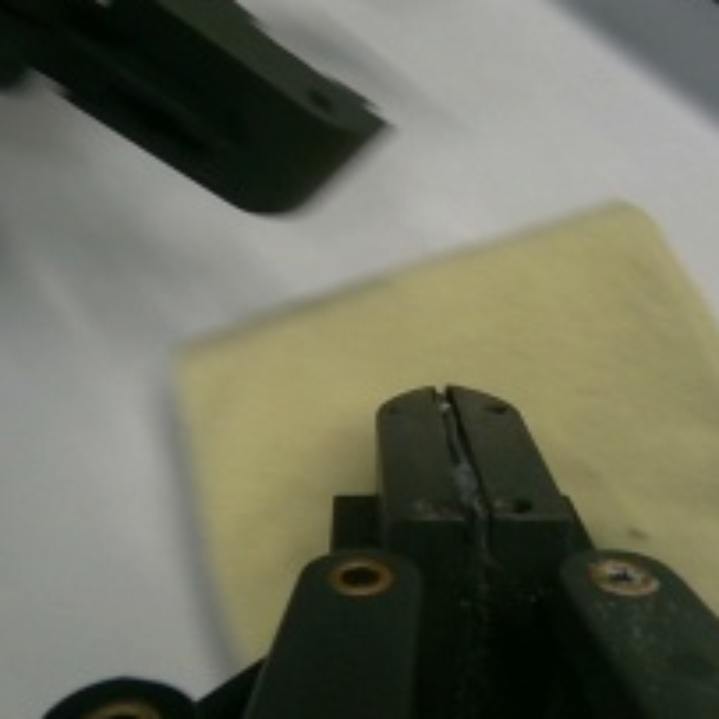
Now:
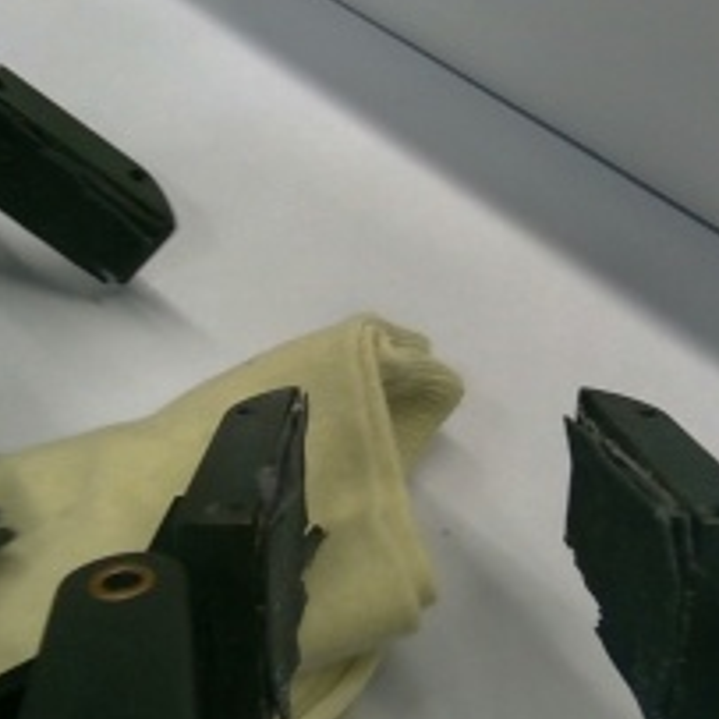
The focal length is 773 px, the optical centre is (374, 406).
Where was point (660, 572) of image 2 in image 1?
on the gripper
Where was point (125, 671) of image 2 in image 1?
on the gripper
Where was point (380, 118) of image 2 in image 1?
out of view
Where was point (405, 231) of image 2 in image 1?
out of view
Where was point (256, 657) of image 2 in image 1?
on the gripper
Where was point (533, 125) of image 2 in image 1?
out of view
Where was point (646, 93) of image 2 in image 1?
out of view
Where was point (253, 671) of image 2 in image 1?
on the gripper
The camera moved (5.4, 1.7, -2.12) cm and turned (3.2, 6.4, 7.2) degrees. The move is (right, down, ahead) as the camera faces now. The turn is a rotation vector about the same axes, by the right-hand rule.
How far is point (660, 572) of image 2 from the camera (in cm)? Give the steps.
Same point in image 1: it moves with the camera, so can't triangulate
Depth ≈ 7.4 cm
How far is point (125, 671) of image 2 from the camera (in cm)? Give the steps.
Same point in image 1: it moves with the camera, so can't triangulate
Depth ≈ 5.4 cm
